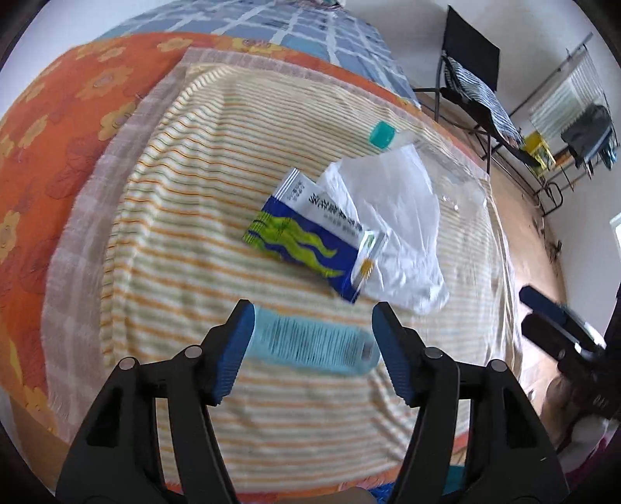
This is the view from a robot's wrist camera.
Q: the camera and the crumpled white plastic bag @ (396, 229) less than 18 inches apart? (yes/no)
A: Yes.
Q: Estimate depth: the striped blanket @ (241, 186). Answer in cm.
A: 19.0
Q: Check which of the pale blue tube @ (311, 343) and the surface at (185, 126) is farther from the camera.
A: surface at (185, 126)
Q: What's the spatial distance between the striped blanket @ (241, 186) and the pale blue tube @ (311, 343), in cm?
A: 13.5
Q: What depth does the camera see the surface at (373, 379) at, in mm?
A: 169
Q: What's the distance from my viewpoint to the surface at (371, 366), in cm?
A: 16.1
